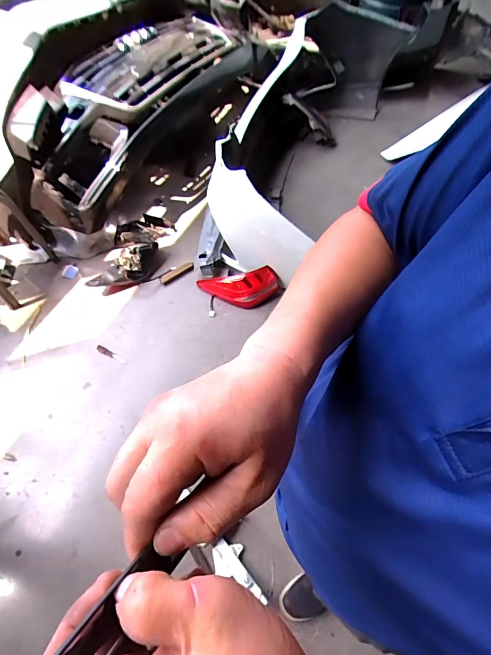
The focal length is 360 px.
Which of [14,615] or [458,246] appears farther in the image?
[14,615]

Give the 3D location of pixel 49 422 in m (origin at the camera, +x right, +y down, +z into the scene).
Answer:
(-0.751, 0.364, 1.375)

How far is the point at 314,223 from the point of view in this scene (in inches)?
81.14

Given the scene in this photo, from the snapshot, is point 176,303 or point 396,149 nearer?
point 176,303

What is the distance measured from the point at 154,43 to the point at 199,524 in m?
1.707

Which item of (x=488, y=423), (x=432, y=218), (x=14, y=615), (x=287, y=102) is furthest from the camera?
(x=287, y=102)

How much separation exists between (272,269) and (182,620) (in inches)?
60.09

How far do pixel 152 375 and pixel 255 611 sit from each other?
1395 millimetres

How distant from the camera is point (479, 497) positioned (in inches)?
7.50

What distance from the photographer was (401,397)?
0.807ft

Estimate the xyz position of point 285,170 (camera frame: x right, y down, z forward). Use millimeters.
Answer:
(273, -1067, 2436)

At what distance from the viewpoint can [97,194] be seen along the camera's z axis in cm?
154.5

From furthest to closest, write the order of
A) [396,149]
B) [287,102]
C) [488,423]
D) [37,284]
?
[287,102]
[396,149]
[37,284]
[488,423]

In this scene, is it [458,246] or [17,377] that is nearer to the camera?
[458,246]

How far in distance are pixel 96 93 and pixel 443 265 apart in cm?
158.6

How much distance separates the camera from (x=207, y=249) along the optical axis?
168.5 cm

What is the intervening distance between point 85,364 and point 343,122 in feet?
7.294

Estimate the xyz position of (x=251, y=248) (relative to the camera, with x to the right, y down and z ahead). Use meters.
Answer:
(0.027, -0.346, 1.571)

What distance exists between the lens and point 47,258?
1.691 meters

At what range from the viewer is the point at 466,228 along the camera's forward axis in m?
0.221

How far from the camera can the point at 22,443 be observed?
52.01 inches

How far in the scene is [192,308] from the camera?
1658 mm

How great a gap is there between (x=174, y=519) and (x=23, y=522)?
134.0 centimetres
